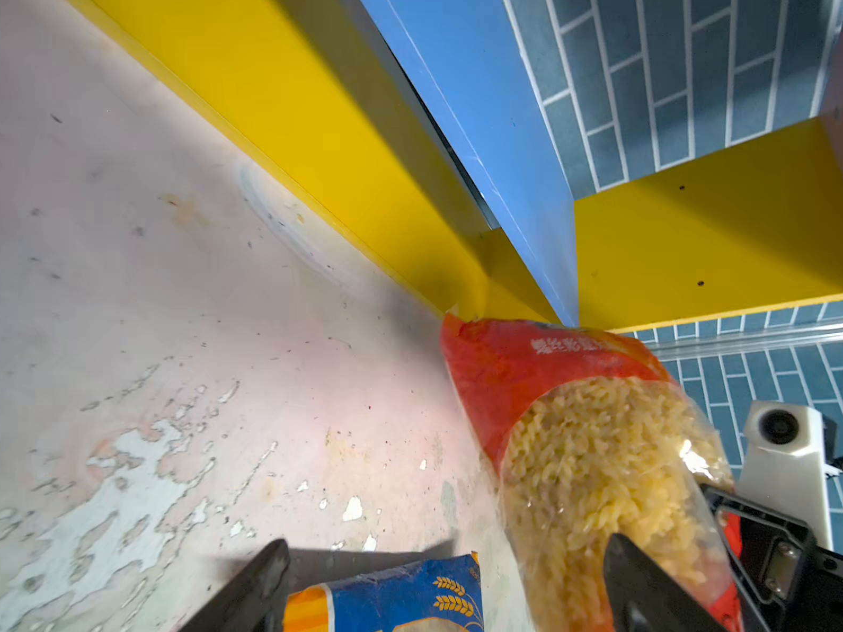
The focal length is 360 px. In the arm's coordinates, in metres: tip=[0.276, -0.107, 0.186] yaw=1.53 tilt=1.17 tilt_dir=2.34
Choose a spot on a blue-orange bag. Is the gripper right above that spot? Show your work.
Blue-orange bag: pixel (401, 598)
Going straight down, the gripper lands at: (145, 504)
Error right in the picture ≈ 0.164 m
Error up in the picture ≈ -0.079 m
Picture right, in the arm's axes = (cos(yaw), sin(yaw)) = (cos(1.53), sin(1.53)) = (0.041, 0.999)
Picture up, in the arm's axes = (-sin(yaw), cos(yaw)) = (-0.999, 0.041)
Move = error right × picture right + error up × picture up = 0.164 × (0.041, 0.999) + (-0.079) × (-0.999, 0.041) = (0.086, 0.161) m
Goal = tip + move = (0.276, -0.107) + (0.086, 0.161) = (0.362, 0.054) m
Length of the move = √(0.086² + 0.161²) = 0.183 m
Lined up (within 0.02 m)? 0.183 ≥ 0.02, so no
